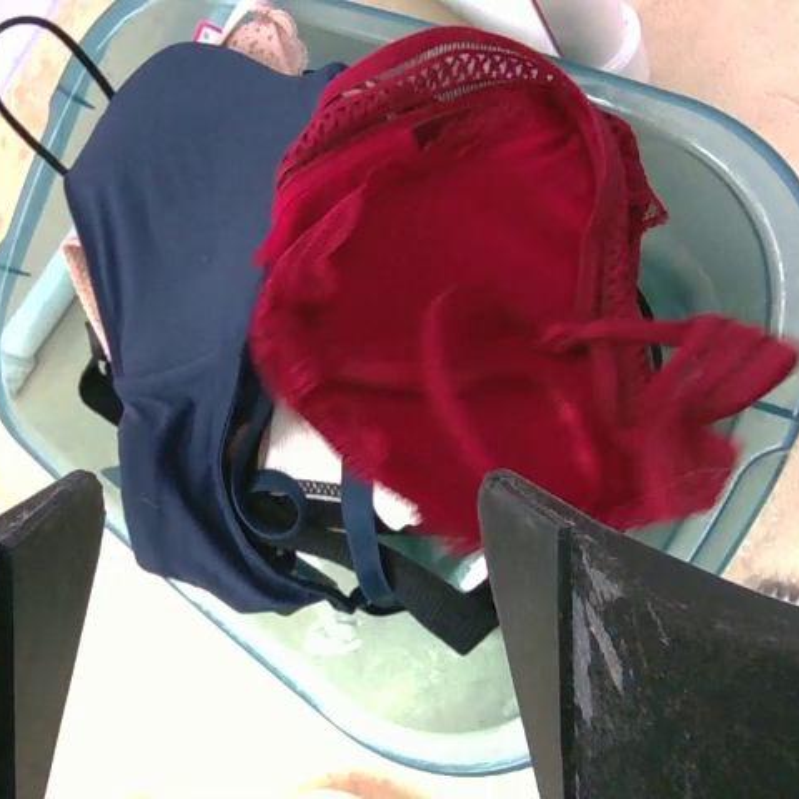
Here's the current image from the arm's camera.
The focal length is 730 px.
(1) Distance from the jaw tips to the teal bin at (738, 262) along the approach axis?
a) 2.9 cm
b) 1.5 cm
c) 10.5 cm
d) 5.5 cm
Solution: c)
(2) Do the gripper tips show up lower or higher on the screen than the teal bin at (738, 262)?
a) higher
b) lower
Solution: b)
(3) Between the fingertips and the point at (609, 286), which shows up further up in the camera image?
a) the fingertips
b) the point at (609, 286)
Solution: b)
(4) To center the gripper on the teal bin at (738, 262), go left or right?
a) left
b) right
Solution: b)
